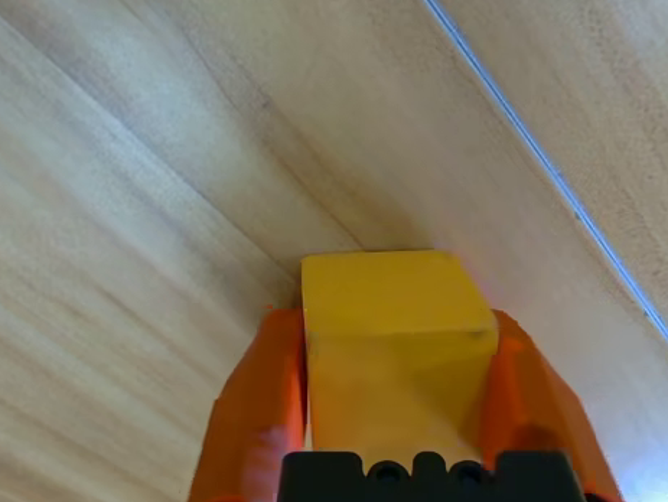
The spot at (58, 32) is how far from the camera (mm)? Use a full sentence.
The spot at (58, 32) lies at roughly 117 millimetres from the camera.
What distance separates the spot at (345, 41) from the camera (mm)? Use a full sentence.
The spot at (345, 41) sits 123 millimetres from the camera.
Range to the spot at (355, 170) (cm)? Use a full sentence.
Measured from the camera, the spot at (355, 170) is 13.4 centimetres away.
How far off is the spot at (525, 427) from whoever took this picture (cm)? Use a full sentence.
The distance from the camera to the spot at (525, 427) is 9.6 centimetres.
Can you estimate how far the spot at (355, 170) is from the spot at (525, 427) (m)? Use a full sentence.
The direct distance between the spot at (525, 427) and the spot at (355, 170) works out to 0.069 metres.
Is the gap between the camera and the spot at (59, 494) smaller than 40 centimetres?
Yep
